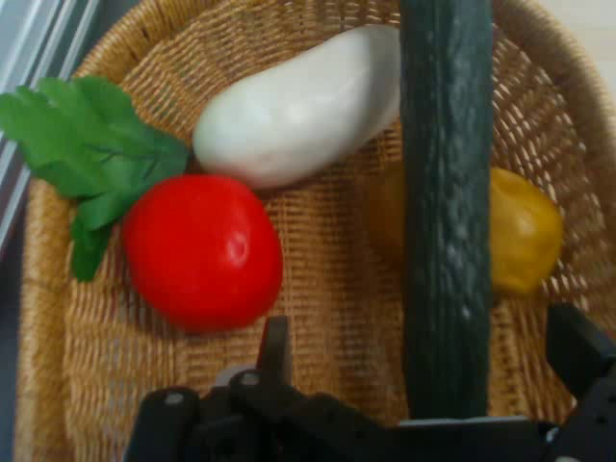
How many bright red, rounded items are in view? Just one
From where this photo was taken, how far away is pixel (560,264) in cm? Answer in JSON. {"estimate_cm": 27.8}
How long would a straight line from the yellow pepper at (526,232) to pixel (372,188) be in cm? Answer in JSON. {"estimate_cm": 8.0}
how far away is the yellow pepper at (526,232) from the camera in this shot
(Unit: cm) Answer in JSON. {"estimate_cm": 25.6}
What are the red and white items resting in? They are resting in a tan woven wicker basket.
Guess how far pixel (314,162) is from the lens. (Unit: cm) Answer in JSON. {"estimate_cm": 29.5}
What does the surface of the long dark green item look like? It is dark green with small, lighter flecks along it.
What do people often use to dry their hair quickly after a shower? A hair dryer
